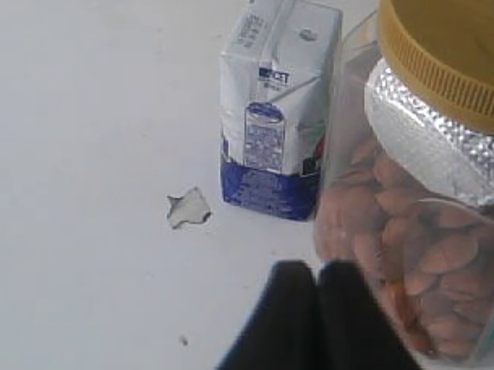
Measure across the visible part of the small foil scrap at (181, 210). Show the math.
Physical size ≈ 2.0 cm
Opposite edges: (167, 216), (207, 202)
Size in pixels = sqrt((207 - 167)^2 + (216 - 202)^2) = 42 px
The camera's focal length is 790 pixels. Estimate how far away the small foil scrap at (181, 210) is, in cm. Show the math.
Depth = focal length * physical size / size in pixels = 790 * 2.0 / 42 = 37.6 cm
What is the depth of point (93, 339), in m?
0.334
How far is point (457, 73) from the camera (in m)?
0.240
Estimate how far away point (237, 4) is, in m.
0.493
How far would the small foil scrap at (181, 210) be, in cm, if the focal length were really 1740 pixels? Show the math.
Depth = focal length * physical size / size in pixels = 1740 * 2.0 / 42 = 82.9 cm
